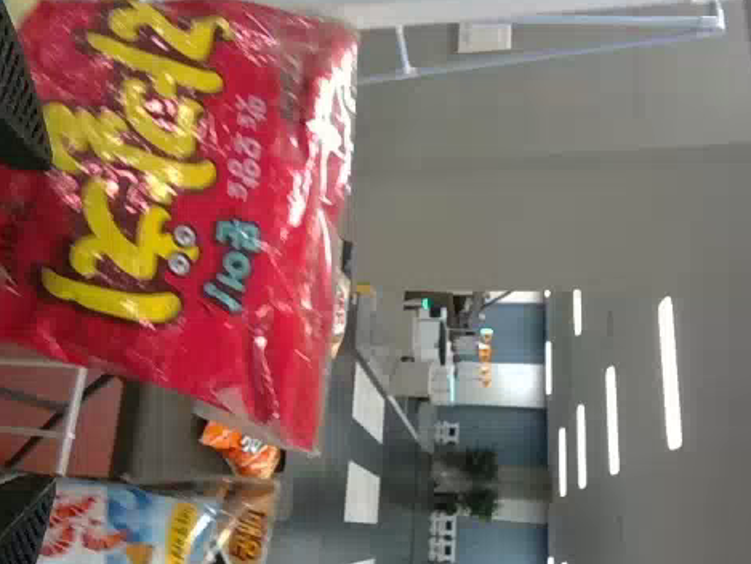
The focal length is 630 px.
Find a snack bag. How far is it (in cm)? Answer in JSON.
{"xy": [167, 258], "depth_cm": 19.7}
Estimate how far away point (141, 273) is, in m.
0.19
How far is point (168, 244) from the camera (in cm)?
19.8
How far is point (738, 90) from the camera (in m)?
1.24
